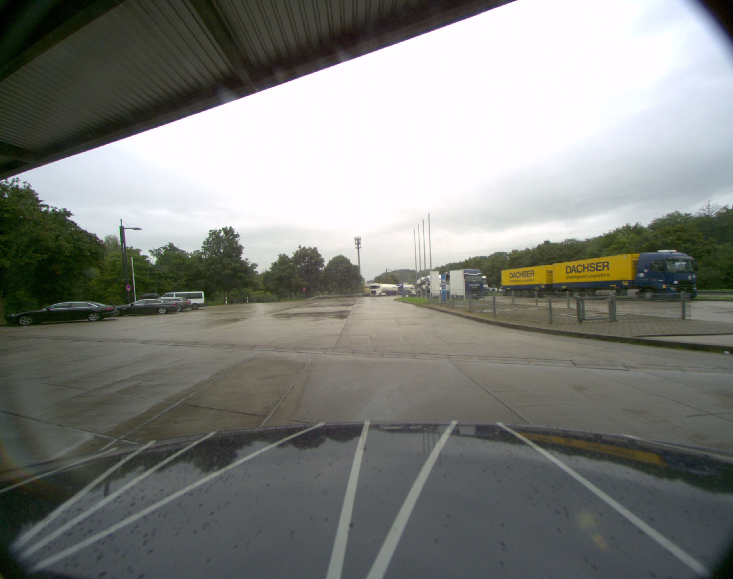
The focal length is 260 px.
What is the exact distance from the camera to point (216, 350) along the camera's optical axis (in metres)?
7.61

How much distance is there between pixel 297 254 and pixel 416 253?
104 feet

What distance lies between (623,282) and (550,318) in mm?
18523

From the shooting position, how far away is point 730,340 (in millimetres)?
6320

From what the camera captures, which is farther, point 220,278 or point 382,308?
point 220,278

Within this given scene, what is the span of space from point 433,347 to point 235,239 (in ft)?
151

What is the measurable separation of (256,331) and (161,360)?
427 cm

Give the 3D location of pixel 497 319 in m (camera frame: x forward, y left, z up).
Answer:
(11.11, -5.60, -1.19)

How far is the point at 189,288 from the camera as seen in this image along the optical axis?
135ft

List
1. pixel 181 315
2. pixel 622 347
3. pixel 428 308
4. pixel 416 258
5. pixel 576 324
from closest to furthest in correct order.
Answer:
pixel 622 347, pixel 576 324, pixel 428 308, pixel 181 315, pixel 416 258

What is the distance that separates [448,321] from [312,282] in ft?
164

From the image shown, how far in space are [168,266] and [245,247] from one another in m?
11.8

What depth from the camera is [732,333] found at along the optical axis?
7.01 meters

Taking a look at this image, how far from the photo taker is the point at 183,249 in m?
76.8

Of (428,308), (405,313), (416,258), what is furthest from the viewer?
(416,258)

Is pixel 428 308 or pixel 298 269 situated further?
pixel 298 269

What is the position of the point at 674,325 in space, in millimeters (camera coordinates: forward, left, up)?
(8218, -9776, -1067)

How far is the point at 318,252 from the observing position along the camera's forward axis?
200 ft

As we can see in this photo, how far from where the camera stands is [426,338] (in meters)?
8.55

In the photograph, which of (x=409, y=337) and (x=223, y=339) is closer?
(x=409, y=337)

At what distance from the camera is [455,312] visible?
15252 mm

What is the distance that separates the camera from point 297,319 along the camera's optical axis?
1561 cm

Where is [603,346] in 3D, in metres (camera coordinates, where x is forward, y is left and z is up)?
(6.73, -6.15, -1.41)
